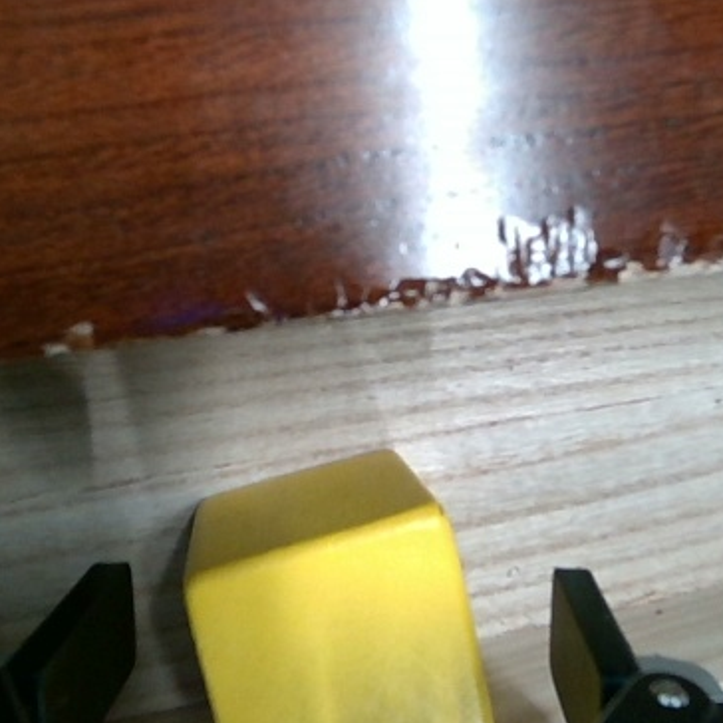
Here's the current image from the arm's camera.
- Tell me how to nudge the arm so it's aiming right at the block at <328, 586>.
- left 0.2 cm, then up 1.5 cm
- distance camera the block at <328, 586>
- around 13.5 cm
